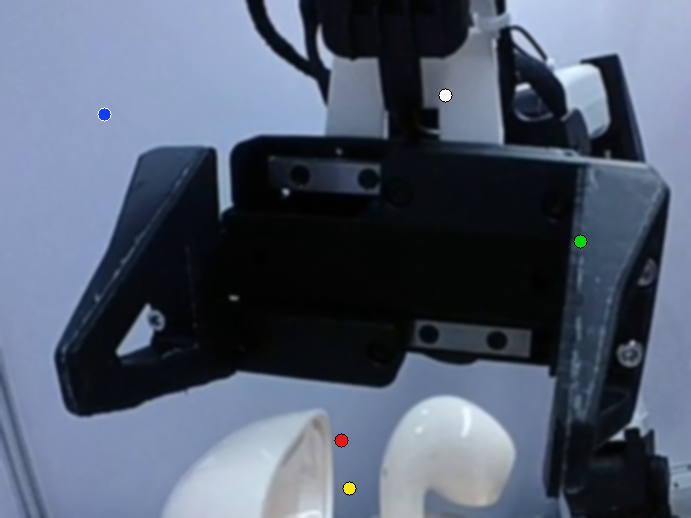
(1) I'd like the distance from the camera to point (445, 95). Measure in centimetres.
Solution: 17.8
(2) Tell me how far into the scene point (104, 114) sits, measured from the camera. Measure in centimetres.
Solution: 81.8
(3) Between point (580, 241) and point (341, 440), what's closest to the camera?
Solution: point (580, 241)
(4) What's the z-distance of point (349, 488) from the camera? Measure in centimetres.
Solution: 79.1
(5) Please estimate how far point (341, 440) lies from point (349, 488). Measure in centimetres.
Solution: 6.2
